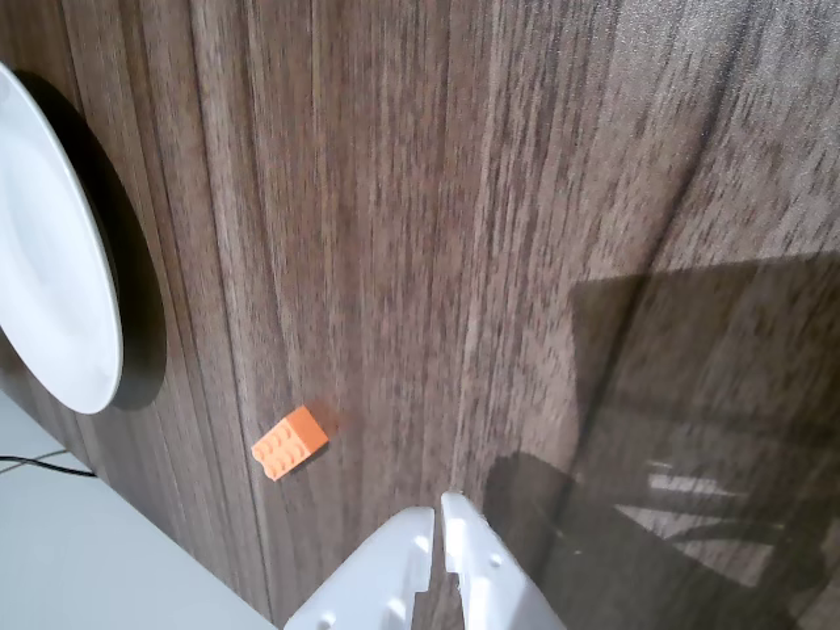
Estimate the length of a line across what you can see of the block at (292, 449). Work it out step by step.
Actual span ≈ 1.7 cm
Opposite edges: (276, 427), (301, 462)
Apparent span = √((301 - 276)² + (462 - 427)²) = 43 px
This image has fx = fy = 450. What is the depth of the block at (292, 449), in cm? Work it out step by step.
Distance = focal length × actual span / apparent span = 450 × 1.7 / 43 = 17.8 cm
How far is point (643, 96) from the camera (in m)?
0.083
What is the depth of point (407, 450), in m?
0.154
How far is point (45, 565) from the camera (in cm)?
35.0
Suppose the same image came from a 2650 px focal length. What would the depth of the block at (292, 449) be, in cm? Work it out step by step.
Distance = focal length × actual span / apparent span = 2650 × 1.7 / 43 = 104.8 cm
